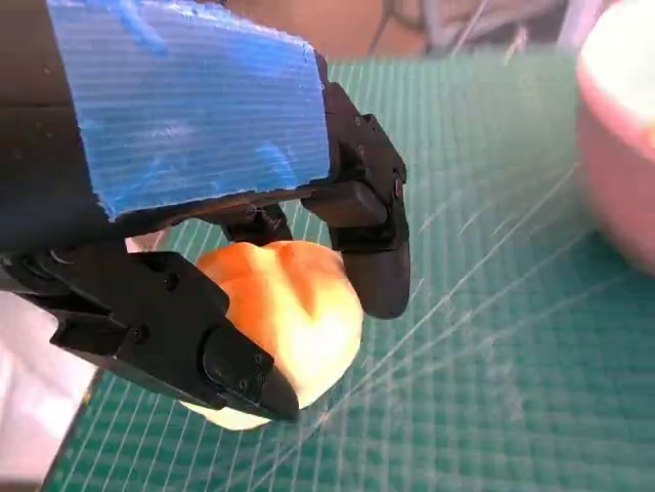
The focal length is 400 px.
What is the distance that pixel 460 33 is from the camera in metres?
1.05

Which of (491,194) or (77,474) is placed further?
(491,194)

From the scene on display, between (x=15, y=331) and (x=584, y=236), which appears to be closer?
(x=584, y=236)

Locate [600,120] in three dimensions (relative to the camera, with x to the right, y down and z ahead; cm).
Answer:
(12.1, -5.7, 17.6)

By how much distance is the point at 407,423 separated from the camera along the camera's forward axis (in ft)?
0.59

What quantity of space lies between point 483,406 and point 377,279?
0.10m

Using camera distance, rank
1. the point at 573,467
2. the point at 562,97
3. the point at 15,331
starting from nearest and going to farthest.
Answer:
the point at 573,467 < the point at 562,97 < the point at 15,331

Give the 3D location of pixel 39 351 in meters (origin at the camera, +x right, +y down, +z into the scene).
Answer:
(-0.424, 0.151, 0.588)

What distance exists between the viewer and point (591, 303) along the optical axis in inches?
8.05

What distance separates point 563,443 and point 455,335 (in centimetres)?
6.2

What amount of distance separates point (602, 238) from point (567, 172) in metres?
0.06

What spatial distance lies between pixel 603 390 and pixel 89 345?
0.666 ft

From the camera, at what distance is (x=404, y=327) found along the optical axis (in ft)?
0.69

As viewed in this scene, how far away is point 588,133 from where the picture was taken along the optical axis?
19.2 cm

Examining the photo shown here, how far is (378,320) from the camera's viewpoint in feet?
0.70

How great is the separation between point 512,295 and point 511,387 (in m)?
0.05

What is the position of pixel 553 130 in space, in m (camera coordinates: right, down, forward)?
(0.167, -0.087, 0.293)

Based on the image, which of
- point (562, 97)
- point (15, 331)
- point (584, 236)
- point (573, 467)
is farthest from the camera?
point (15, 331)

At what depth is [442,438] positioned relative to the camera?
175 mm

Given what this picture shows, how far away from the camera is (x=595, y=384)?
180mm

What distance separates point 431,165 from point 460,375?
15.4 cm

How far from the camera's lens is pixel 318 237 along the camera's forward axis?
25.7 cm

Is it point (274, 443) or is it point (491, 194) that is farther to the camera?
point (491, 194)
